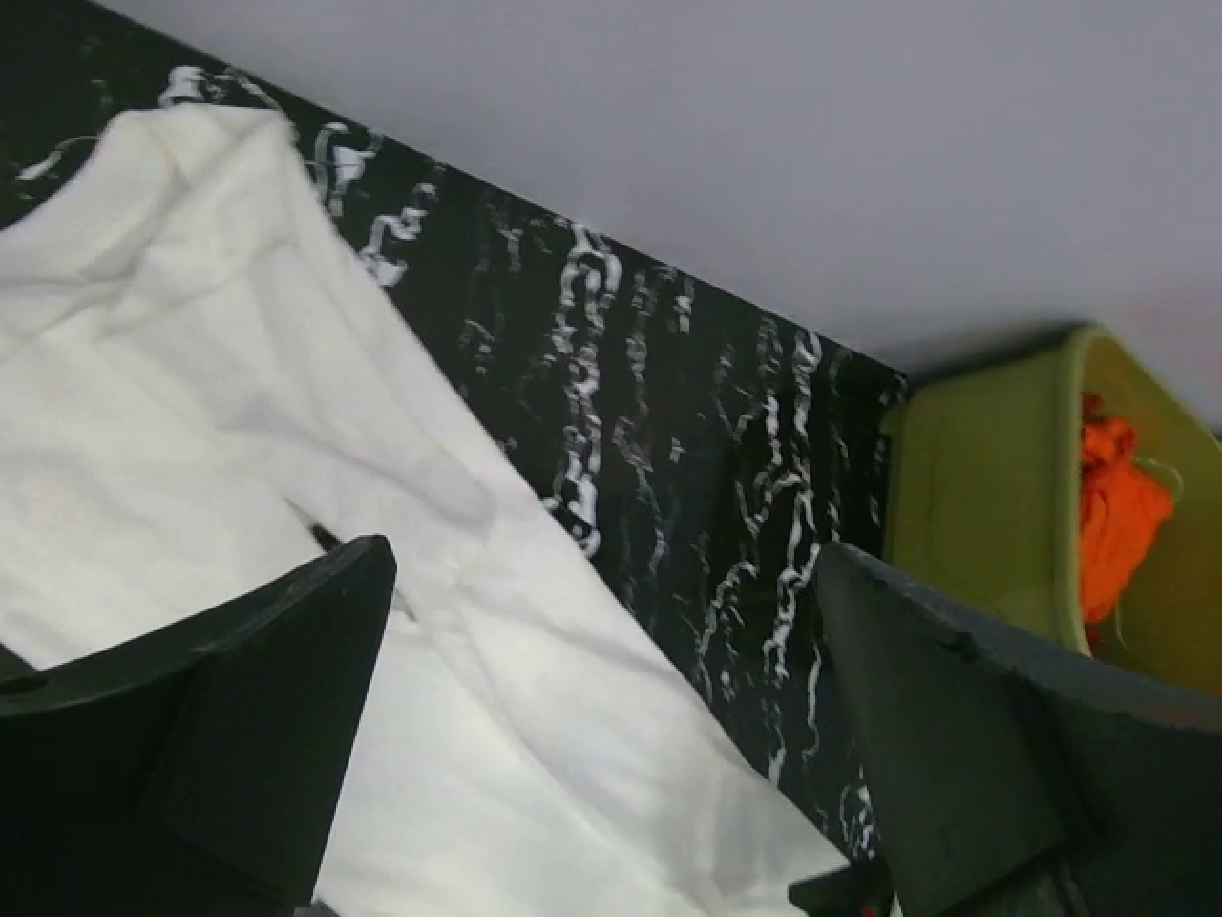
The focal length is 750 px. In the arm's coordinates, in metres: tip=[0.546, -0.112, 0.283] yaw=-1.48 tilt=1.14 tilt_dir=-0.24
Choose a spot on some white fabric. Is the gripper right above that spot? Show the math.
White fabric: at (214, 381)
Going straight down, the gripper lands at: (287, 576)
Error right in the picture ≈ -0.041 m
Error up in the picture ≈ 0.090 m
Picture right, in the arm's axes = (cos(yaw), sin(yaw)) = (cos(-1.48), sin(-1.48)) = (0.091, -0.996)
Picture up, in the arm's axes = (-sin(yaw), cos(yaw)) = (0.996, 0.091)
Move = error right × picture right + error up × picture up = -0.041 × (0.091, -0.996) + 0.090 × (0.996, 0.091) = (0.086, 0.049) m
New position = tip + move = (0.546, -0.112) + (0.086, 0.049) = (0.632, -0.063) m
Distance to move = √(0.086² + 0.049²) = 0.099 m
Lined up (within 0.02 m)? 0.099 ≥ 0.02, so no
